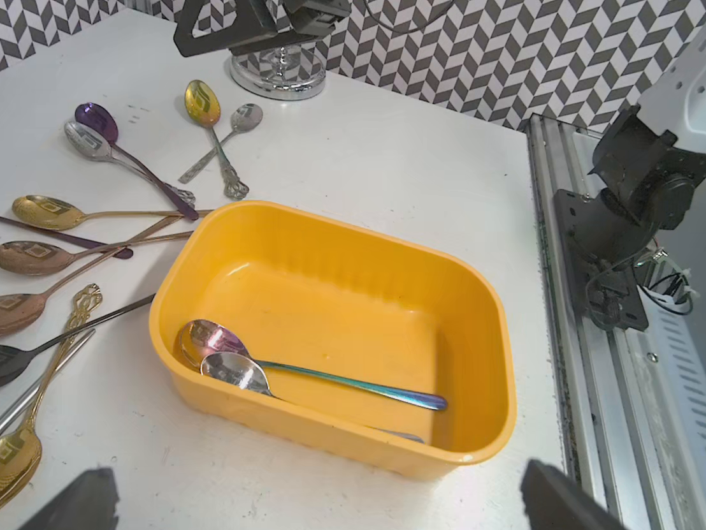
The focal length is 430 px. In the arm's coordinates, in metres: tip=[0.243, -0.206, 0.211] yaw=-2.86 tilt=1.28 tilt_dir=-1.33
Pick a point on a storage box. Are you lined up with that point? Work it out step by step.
Storage box: at (334, 297)
Spot straight below the gripper: below the picture
Offset right in the picture ≈ 0.063 m
Offset up in the picture ≈ 0.204 m
Picture right, in the arm's axes = (cos(yaw), sin(yaw)) = (cos(-2.86), sin(-2.86)) = (-0.961, -0.278)
Picture up, in the arm's axes = (-sin(yaw), cos(yaw)) = (0.278, -0.961)
Move = offset right * picture right + offset up * picture up = 0.063 * (-0.961, -0.278) + 0.204 * (0.278, -0.961) = (-0.004, -0.214) m
Goal = tip + move = (0.243, -0.206) + (-0.004, -0.214) = (0.239, -0.420) m
Length of the move = sqrt((-0.004)^2 + (-0.214)^2) = 0.214 m
Lined up (within 0.02 m)? 0.214 >= 0.02, so no
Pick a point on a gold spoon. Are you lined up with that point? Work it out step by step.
Gold spoon: at (3, 467)
Spot straight below the gripper: below the picture
Offset right in the picture ≈ -0.149 m
Offset up in the picture ≈ 0.057 m
Picture right, in the arm's axes = (cos(yaw), sin(yaw)) = (cos(-2.86), sin(-2.86)) = (-0.961, -0.278)
Picture up, in the arm's axes = (-sin(yaw), cos(yaw)) = (0.278, -0.961)
Move = offset right * picture right + offset up * picture up = -0.149 * (-0.961, -0.278) + 0.057 * (0.278, -0.961) = (0.159, -0.013) m
Goal = tip + move = (0.243, -0.206) + (0.159, -0.013) = (0.402, -0.219) m
Length of the move = sqrt(0.159^2 + (-0.013)^2) = 0.160 m
Lined up (within 0.02 m)? 0.160 >= 0.02, so no
